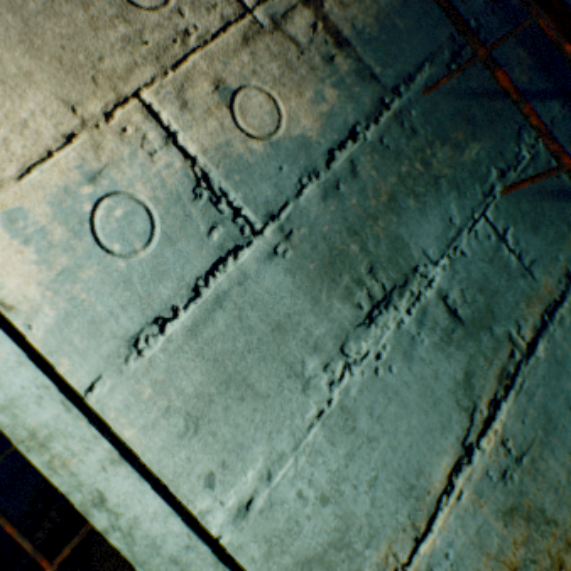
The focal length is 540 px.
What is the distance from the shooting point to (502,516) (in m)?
1.20

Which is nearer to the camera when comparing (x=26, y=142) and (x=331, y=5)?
(x=26, y=142)

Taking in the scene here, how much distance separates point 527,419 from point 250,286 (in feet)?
2.34

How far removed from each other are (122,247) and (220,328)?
223 millimetres

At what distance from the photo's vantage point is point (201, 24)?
1052mm

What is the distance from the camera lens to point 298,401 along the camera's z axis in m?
1.01

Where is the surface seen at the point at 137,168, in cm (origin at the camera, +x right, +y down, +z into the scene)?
(-27, -21, 93)

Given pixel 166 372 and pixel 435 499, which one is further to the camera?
pixel 435 499

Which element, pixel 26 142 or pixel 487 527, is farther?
pixel 487 527

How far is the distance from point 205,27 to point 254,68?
0.41 feet

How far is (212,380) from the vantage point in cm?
93

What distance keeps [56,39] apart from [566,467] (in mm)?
1375

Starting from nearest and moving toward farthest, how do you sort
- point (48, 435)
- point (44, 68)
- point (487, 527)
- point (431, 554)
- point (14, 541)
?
point (48, 435) < point (44, 68) < point (431, 554) < point (487, 527) < point (14, 541)

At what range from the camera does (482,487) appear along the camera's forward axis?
1189 millimetres

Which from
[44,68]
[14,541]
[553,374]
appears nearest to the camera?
[44,68]

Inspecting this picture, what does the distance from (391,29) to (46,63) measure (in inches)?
32.0

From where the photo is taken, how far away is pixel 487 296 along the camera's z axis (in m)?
1.30

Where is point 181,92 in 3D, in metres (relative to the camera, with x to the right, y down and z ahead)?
(-0.20, -0.37, 1.00)

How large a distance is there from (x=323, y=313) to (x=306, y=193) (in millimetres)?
242

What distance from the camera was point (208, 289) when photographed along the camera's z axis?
0.95 meters

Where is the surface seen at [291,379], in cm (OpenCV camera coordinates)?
(0, 17, 101)

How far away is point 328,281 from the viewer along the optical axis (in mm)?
1091

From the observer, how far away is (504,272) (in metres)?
1.35
